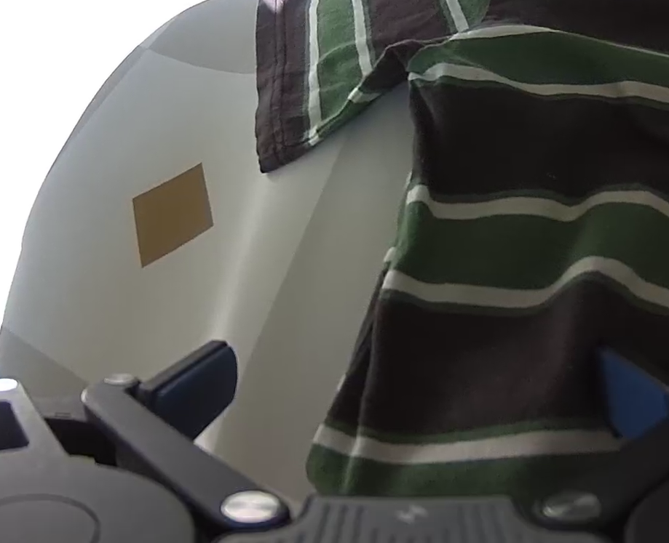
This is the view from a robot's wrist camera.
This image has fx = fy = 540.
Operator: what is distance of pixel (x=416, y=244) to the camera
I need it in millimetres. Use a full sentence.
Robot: From where the picture was taken, pixel (x=416, y=244) is about 182mm away.
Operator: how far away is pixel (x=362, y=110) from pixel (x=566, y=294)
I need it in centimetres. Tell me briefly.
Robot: Straight-line distance, pixel (x=566, y=294) to pixel (x=362, y=110): 13cm.
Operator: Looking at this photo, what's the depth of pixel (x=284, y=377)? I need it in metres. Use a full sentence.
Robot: The distance between the lens and pixel (x=284, y=377) is 0.20m.
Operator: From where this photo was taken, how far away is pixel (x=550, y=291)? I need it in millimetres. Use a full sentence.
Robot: Looking through the camera, pixel (x=550, y=291) is about 164mm away.
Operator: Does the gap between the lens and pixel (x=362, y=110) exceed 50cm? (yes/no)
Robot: No
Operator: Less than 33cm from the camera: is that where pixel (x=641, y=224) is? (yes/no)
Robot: Yes
